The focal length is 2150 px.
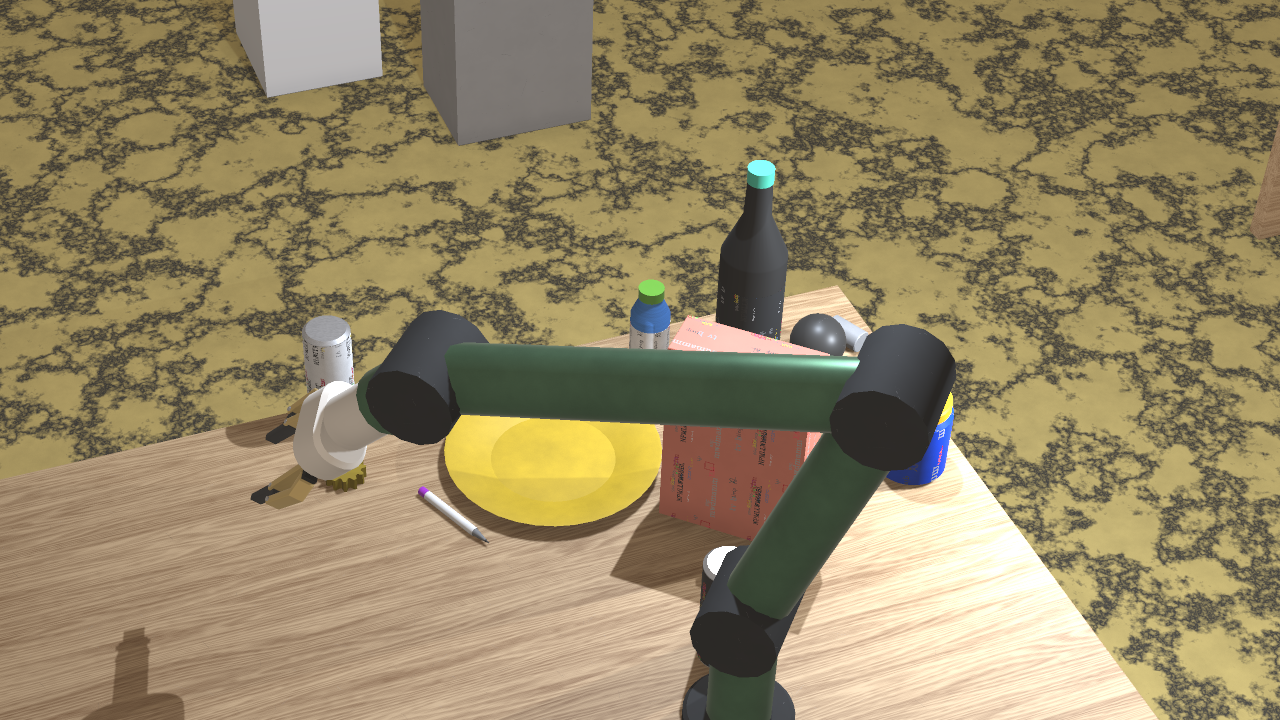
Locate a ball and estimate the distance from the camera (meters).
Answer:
(819, 334), 2.501 meters

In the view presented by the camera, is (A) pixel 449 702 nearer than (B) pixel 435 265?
Yes

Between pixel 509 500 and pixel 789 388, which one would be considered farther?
pixel 509 500

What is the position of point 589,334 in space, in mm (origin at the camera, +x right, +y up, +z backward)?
(-89, 45, -3784)

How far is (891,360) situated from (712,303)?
210.4cm

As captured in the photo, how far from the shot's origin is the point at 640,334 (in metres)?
2.479

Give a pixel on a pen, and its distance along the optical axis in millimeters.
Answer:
(451, 513), 2330 millimeters

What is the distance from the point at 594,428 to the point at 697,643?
501 millimetres

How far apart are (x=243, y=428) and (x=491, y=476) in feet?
0.965

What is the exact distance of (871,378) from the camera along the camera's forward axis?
1747mm

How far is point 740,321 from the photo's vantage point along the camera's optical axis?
7.971 feet

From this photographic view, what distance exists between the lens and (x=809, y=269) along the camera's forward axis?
12.944 feet

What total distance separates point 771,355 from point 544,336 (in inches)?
77.81

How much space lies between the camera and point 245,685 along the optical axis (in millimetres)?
2150

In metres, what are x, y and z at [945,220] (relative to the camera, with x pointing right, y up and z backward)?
(0.578, 0.264, -4.073)

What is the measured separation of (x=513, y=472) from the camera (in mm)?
2390

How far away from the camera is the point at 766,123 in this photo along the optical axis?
4.300 m

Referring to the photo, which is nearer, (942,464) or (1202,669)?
(942,464)

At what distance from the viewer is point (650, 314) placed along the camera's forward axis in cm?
246.3
